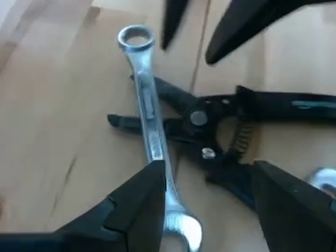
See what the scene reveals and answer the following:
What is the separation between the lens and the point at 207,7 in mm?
221

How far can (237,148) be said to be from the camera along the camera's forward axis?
0.528 ft

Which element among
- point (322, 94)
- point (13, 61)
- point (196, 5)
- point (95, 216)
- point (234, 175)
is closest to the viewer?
point (95, 216)

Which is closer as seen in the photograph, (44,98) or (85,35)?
(44,98)

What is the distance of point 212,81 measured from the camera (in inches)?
7.37

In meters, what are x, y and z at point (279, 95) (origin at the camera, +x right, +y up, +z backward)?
(0.066, 0.018, -0.172)

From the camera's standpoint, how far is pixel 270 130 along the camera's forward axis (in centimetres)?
17.0

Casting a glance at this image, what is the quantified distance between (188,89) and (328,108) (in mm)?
83

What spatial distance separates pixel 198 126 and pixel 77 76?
0.08 meters

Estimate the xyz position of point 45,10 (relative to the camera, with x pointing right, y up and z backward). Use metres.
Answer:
(-0.089, 0.084, -0.217)

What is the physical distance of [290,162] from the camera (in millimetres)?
160

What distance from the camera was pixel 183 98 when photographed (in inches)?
6.85

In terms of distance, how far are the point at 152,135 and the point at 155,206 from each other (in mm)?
79

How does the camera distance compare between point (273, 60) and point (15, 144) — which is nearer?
point (15, 144)

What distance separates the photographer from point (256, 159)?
16.1 cm

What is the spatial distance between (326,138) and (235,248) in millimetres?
84

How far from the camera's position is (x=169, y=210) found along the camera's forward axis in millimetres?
144
